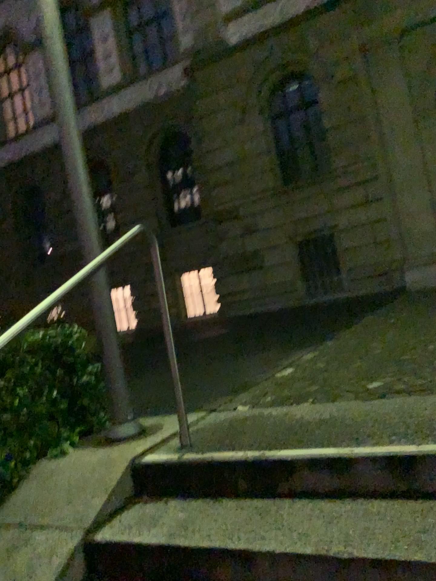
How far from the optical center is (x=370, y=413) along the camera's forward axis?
1.99m

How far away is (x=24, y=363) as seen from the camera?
8.11 ft

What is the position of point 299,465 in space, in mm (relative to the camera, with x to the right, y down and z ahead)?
(298, 652, 1741)

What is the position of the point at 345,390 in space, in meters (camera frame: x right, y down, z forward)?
(0.65, 0.54, 2.46)

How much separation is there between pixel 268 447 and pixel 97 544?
2.31 ft

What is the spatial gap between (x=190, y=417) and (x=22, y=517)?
83 centimetres

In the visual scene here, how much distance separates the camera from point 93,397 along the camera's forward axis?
2.75 metres

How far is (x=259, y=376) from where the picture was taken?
331 cm

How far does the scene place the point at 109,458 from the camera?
6.84ft

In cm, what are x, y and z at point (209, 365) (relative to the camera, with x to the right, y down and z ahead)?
(-7, 70, 418)

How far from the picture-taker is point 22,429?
2.32 meters

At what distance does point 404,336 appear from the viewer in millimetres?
3590

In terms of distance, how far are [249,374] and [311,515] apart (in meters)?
1.92

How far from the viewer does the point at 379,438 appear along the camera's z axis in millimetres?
1699

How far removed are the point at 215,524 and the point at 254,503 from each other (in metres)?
0.16

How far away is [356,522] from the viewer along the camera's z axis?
1.45 m

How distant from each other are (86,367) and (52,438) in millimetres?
455

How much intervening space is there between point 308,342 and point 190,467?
275 centimetres
